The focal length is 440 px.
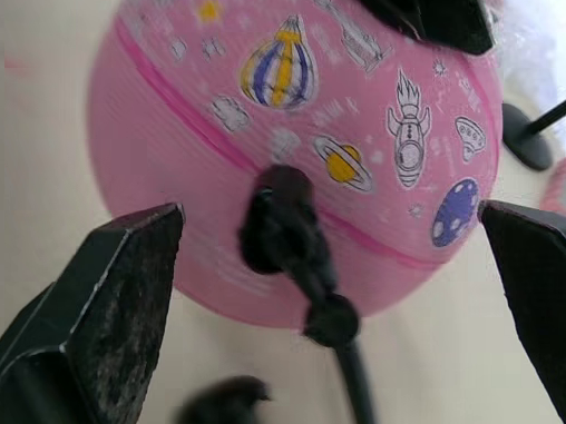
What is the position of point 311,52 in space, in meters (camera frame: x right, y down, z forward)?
(0.008, -0.046, 0.124)

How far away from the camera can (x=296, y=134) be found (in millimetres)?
126

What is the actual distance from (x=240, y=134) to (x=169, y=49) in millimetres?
33

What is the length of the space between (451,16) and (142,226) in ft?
0.347

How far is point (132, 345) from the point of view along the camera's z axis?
2.84 inches

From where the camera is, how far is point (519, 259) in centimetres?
8.5

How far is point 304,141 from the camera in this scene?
12.6cm

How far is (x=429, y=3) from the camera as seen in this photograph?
12.2 cm

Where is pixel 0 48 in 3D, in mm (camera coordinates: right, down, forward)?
(-159, -92, 241)

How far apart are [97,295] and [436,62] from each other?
0.120 m

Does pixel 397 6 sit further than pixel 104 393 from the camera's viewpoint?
Yes

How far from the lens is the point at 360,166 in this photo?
0.130 meters

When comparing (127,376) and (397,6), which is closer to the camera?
(127,376)

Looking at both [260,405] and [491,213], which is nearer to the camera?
[491,213]

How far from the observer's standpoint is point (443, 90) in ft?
0.449

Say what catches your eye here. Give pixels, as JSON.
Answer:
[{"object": "hose fitting", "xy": [286, 232]}]

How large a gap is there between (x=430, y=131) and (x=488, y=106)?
0.032 meters

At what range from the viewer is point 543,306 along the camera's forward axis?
0.251ft
